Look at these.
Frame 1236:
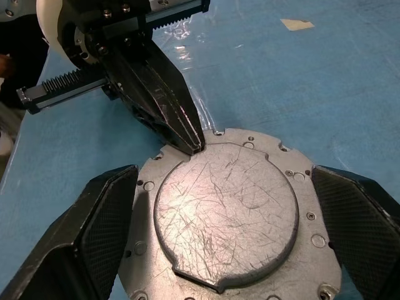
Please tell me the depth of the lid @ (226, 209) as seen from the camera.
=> Approx. 89 mm
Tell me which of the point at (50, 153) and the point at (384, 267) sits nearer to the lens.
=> The point at (384, 267)
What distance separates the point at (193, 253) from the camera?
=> Approx. 79 mm
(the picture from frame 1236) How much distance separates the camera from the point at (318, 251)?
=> Approx. 80 mm
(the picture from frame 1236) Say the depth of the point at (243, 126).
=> Approx. 184 mm
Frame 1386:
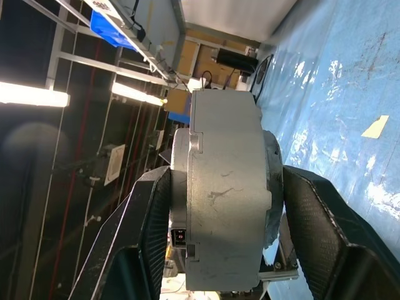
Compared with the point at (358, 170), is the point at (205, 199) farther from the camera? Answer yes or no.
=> No
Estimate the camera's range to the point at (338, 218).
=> Approx. 64 mm
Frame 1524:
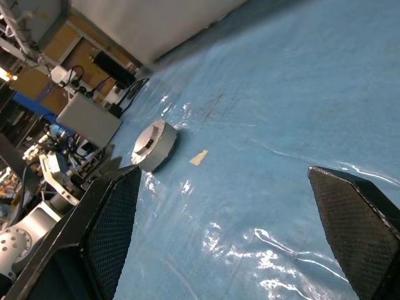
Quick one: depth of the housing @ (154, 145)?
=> Approx. 386 mm
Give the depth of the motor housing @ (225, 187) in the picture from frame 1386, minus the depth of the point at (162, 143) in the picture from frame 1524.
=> -309 mm
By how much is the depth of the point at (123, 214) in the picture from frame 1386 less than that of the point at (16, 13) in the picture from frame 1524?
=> 621 mm
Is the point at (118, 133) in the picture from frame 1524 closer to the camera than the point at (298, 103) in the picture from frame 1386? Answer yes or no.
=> No
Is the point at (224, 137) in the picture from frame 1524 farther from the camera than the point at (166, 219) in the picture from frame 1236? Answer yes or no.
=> Yes
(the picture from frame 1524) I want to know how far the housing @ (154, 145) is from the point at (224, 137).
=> Approx. 119 mm
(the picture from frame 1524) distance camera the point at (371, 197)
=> Approx. 69 mm
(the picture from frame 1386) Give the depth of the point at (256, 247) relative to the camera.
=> Approx. 82 mm
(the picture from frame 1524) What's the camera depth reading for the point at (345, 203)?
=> Approx. 78 mm
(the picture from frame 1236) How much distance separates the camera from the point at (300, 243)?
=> Approx. 82 mm
